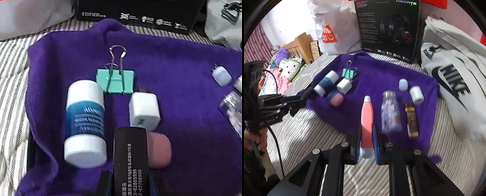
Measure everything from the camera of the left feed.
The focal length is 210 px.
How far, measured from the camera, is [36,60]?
0.219m

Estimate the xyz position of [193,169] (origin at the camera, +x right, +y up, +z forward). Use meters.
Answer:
(0.073, -0.071, 0.195)

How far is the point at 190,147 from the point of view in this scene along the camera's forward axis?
21.1 cm

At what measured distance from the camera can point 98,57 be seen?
0.877 feet

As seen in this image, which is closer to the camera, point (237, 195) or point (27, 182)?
point (27, 182)

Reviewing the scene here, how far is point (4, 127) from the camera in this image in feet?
0.648

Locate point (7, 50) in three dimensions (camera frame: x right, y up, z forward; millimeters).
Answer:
(-167, 74, 274)

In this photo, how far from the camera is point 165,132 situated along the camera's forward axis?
0.719ft

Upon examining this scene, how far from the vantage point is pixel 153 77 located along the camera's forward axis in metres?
0.272

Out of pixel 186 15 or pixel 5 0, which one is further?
pixel 186 15

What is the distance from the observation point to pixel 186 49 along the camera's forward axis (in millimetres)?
291

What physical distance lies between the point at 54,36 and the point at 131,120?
144mm

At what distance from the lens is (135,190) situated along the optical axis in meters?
0.105

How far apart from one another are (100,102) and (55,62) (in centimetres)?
8.8

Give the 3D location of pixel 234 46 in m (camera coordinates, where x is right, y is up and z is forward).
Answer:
(0.203, 0.099, 0.334)

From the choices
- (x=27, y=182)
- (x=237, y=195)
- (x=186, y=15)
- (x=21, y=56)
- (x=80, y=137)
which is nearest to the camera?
(x=27, y=182)

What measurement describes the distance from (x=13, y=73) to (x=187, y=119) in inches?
8.86

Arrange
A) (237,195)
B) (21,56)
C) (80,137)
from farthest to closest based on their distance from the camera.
(21,56)
(237,195)
(80,137)

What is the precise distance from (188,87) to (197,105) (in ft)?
0.097

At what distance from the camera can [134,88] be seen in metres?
0.252

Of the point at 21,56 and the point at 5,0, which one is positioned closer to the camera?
the point at 5,0

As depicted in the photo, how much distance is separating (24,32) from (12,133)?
166 millimetres

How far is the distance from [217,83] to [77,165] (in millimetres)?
230
